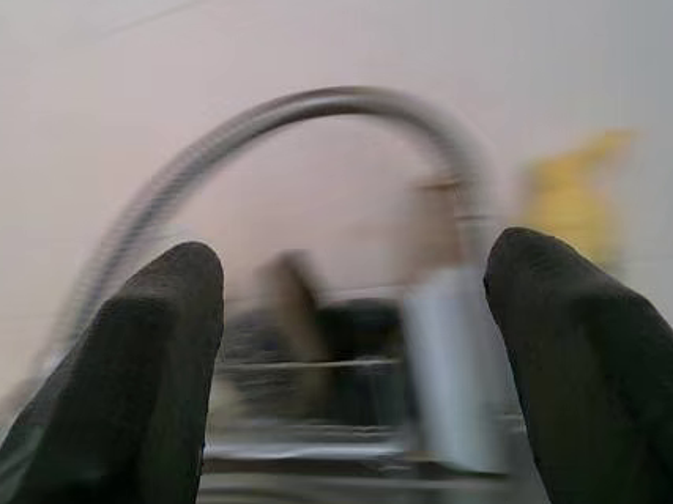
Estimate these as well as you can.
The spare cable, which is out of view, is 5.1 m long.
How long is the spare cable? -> 5.1 m
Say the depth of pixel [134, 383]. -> 0.063 m
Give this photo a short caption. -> Blurry view between two dark gripper fingers
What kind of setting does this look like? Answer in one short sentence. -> It looks like a kitchen sink area in front of a pale wall.
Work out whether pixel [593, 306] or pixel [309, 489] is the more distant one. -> pixel [309, 489]
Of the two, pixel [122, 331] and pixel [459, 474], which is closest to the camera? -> pixel [122, 331]
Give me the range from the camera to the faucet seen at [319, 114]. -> 0.334 m
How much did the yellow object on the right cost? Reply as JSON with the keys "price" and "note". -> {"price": null, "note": "The photo doesn't show what it cost."}
